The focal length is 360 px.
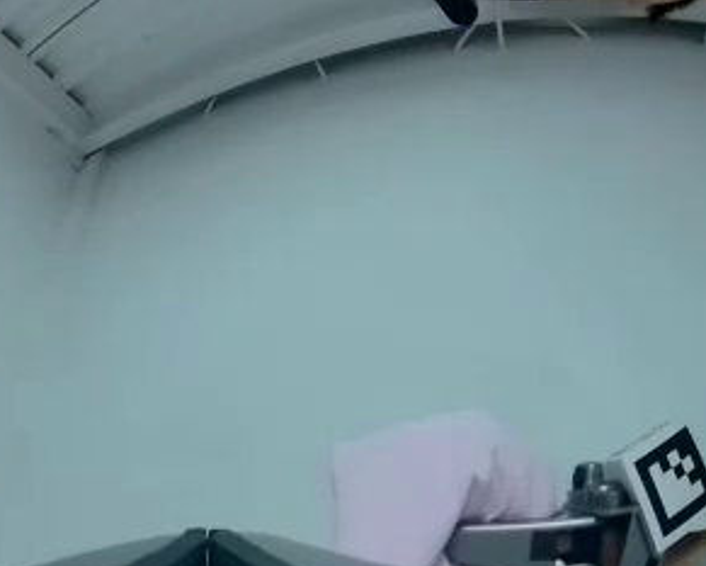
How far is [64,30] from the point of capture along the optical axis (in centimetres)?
118.4

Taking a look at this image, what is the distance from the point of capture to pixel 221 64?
4.693 ft

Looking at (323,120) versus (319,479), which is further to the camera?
(323,120)

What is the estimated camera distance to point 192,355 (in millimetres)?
1025

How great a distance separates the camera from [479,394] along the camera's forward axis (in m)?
0.860

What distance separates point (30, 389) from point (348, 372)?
4.340 feet

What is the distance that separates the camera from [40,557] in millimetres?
718

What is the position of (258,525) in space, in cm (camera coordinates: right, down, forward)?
(-19.2, 59.6, 76.6)

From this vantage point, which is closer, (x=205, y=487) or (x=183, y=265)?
(x=205, y=487)

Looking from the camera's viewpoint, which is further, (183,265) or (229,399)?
(183,265)

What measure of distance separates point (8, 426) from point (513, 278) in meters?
1.865

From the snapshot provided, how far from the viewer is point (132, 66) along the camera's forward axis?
4.729ft

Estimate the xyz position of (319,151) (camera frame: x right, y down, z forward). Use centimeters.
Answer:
(-10.1, -46.3, 131.7)

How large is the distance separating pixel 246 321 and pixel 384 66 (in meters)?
1.155

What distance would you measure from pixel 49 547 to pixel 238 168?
5.248 ft

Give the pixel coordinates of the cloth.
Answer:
(428, 484)

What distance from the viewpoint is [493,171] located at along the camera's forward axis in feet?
3.737

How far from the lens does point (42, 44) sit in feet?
3.922
